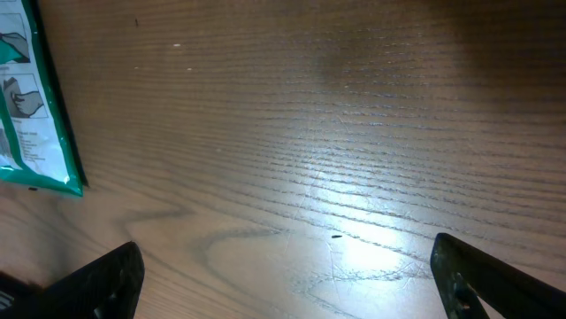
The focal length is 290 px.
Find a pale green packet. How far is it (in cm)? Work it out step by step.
Position in the image: (38, 154)
Endpoints: (41, 25), (41, 187)
Span in pixels = 187 − 25 = 162 px
Real span ≈ 16.1 cm
Distance from the camera = focal length × real span / span in pixels = 290 × 16.1 / 162 = 28.8 cm
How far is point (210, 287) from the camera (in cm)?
25.7
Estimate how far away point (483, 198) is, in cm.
14.6
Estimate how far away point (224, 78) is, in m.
0.187
